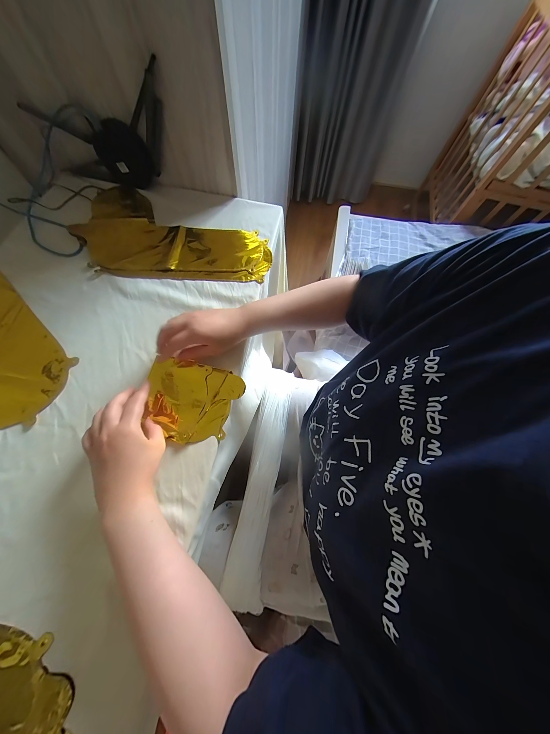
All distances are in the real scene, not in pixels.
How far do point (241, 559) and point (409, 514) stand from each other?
397 millimetres

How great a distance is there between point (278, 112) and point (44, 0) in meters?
0.657

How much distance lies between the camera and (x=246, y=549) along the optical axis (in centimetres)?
45.0

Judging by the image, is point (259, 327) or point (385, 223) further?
point (385, 223)

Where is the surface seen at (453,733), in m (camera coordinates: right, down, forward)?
(0.099, 0.203, 0.128)

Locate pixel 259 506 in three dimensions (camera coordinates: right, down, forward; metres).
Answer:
(-0.033, 0.293, 0.487)

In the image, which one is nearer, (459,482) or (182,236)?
(459,482)

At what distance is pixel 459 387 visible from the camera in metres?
0.194

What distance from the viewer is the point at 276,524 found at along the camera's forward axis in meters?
0.480

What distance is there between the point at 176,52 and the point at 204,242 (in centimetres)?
27.1

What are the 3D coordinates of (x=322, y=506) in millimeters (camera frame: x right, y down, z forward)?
(60, 175, 290)

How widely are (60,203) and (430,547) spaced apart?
34.29 inches

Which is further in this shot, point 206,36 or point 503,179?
point 503,179

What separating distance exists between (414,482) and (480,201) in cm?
147.4

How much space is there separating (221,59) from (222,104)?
0.051m

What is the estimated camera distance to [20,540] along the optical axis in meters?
0.305

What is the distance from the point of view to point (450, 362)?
206 mm

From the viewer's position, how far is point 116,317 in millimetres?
434

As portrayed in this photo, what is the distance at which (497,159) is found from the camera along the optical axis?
3.153 feet

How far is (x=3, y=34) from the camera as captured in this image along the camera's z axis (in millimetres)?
385

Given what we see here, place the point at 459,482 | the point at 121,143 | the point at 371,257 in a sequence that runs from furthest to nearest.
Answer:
1. the point at 371,257
2. the point at 121,143
3. the point at 459,482

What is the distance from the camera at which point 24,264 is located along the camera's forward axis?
471 mm

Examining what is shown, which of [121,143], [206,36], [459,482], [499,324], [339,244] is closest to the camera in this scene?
[459,482]
